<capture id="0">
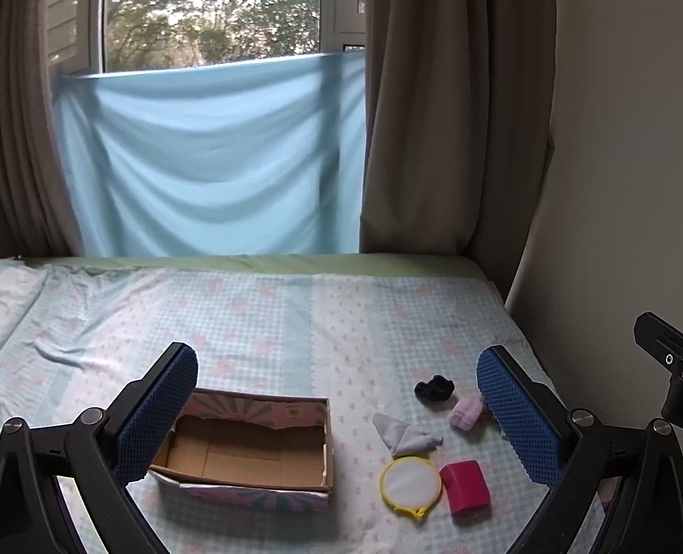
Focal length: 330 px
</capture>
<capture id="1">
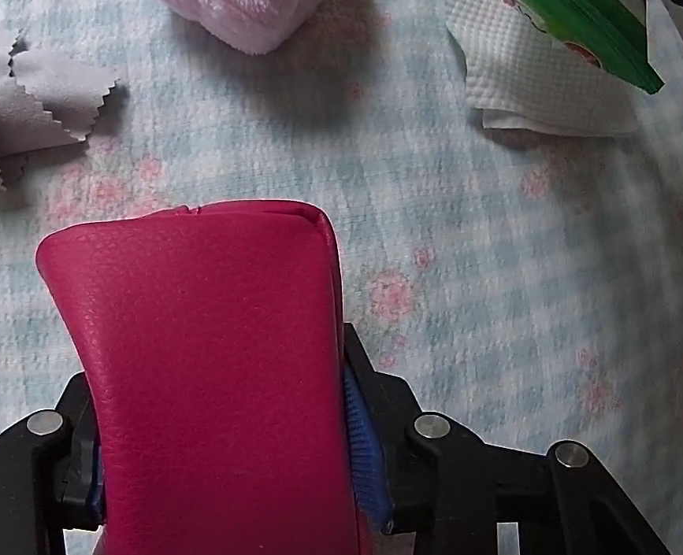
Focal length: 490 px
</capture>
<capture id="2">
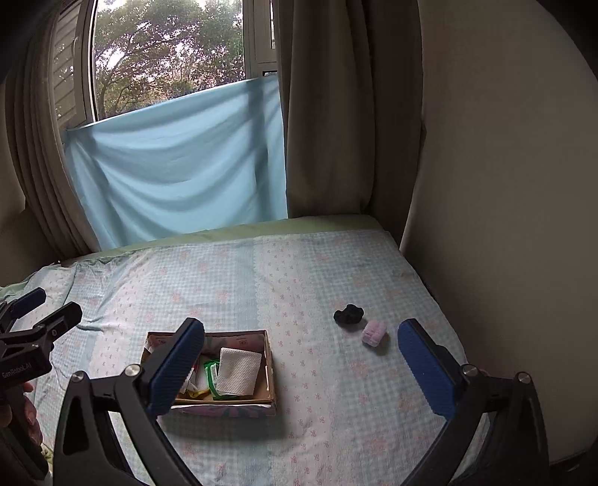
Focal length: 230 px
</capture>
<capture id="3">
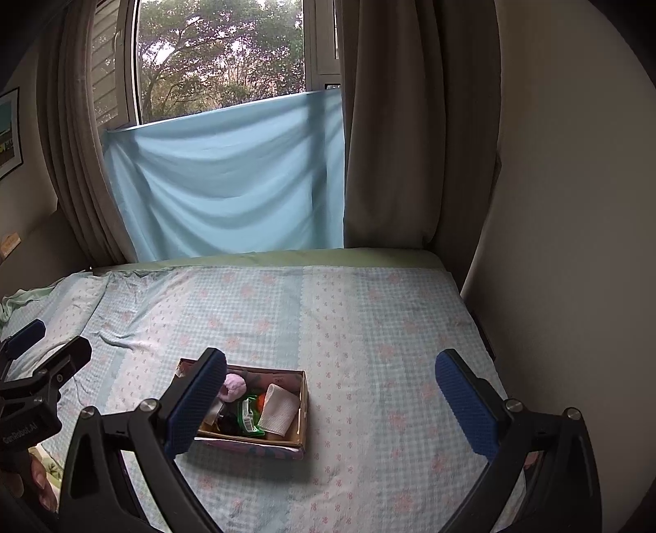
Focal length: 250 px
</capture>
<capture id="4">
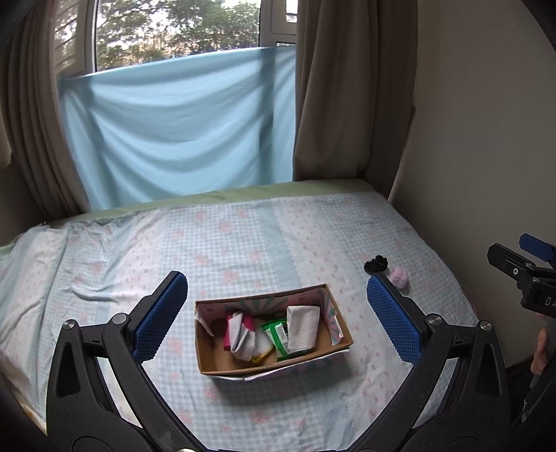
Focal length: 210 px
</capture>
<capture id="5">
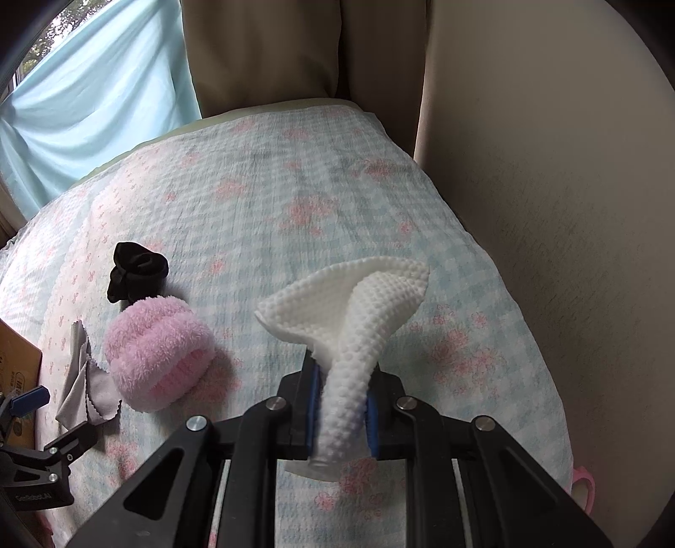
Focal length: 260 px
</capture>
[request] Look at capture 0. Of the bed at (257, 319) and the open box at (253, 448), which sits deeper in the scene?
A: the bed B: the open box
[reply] A
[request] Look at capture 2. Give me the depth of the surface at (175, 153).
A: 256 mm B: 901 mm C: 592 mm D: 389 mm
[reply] B
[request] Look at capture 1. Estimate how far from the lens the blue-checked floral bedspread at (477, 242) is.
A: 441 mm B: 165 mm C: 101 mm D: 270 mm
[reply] B
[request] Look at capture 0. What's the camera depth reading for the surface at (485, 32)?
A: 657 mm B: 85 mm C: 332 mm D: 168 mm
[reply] A
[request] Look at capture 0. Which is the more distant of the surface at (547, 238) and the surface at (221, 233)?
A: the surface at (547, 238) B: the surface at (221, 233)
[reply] B
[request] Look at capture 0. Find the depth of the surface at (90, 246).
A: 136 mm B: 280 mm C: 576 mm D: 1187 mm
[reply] D
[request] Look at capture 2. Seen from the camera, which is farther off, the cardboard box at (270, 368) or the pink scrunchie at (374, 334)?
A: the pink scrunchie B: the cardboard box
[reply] A
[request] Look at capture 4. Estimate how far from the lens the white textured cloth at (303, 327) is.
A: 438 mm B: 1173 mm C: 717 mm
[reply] A
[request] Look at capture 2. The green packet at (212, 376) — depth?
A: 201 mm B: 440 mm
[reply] B
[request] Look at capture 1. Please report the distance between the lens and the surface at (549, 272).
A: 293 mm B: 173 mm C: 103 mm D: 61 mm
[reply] B
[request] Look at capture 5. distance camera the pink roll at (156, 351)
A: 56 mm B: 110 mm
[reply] B
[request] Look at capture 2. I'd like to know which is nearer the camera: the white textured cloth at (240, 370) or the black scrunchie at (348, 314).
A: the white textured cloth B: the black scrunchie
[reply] A
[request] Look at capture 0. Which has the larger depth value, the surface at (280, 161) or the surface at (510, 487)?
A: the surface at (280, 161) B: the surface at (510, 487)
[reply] A
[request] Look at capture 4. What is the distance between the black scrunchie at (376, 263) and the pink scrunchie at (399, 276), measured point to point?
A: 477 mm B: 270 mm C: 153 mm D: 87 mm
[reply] D
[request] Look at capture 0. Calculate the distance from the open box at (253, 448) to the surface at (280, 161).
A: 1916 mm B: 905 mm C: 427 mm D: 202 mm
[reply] B
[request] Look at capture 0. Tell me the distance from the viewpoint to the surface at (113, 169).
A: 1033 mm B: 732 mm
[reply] A
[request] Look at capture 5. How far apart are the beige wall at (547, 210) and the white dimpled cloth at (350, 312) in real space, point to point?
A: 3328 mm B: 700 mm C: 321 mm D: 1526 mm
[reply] C
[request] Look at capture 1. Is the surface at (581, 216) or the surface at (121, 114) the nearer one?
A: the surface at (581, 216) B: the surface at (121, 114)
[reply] B
